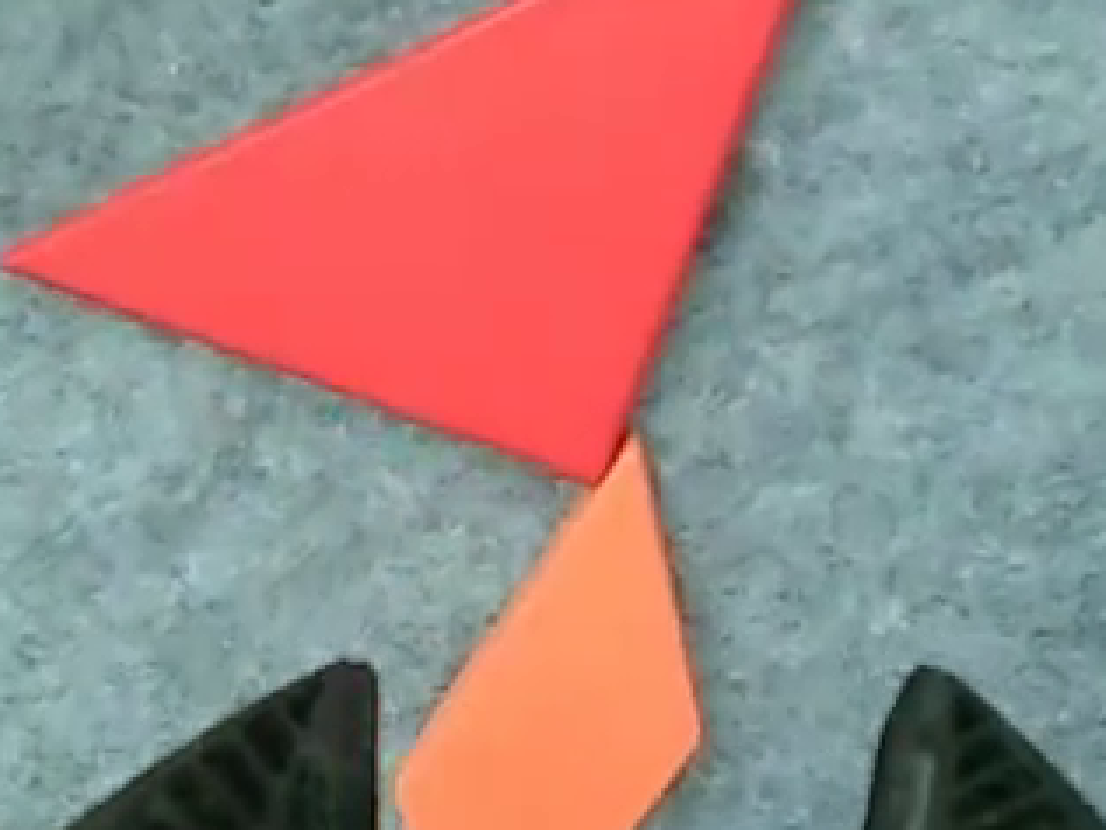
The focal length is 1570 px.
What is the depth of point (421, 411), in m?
0.17
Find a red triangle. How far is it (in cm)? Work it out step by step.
Position in the image: (449, 239)
Endpoints: (422, 48), (618, 443)
Size in the image = √((618 - 422)² + (443 - 48)²) = 441 px
Physical size ≈ 4.7 cm
Distance from the camera = focal length · physical size / size in the image = 1570 · 4.7 / 441 = 16.7 cm
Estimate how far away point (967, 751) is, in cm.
11.5
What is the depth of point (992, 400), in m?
0.17
